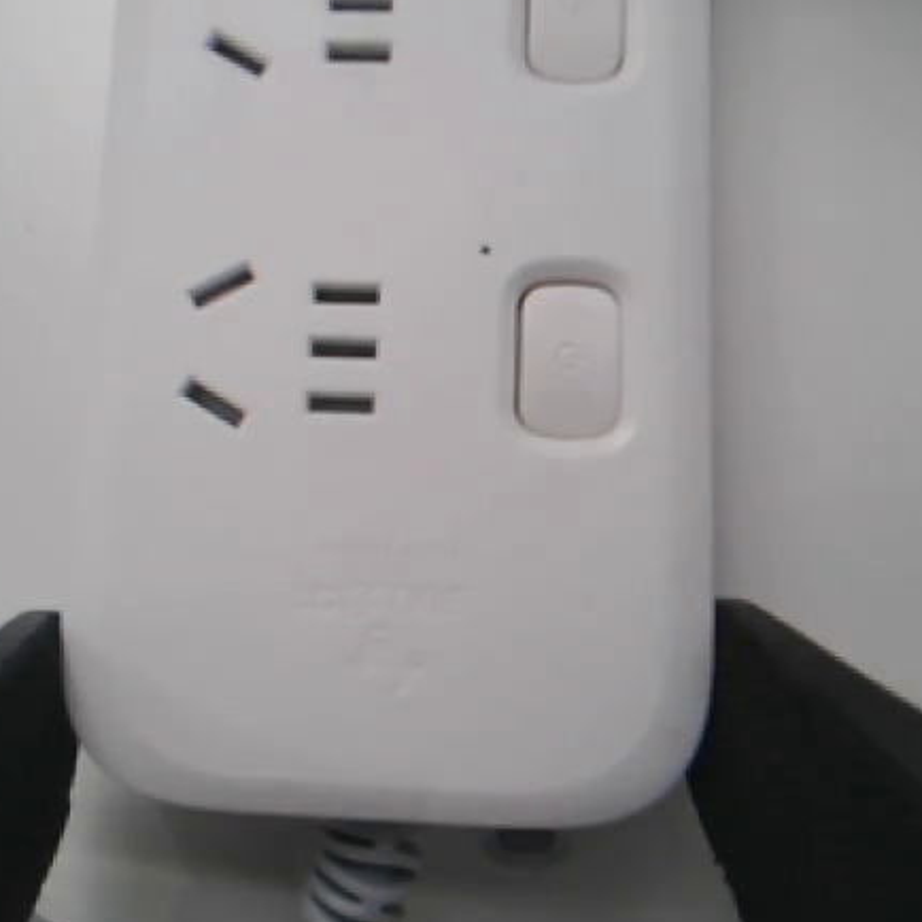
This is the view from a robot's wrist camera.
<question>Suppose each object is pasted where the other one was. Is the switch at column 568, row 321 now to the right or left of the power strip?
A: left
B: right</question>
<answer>A</answer>
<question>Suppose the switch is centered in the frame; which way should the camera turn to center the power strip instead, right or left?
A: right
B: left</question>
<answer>B</answer>
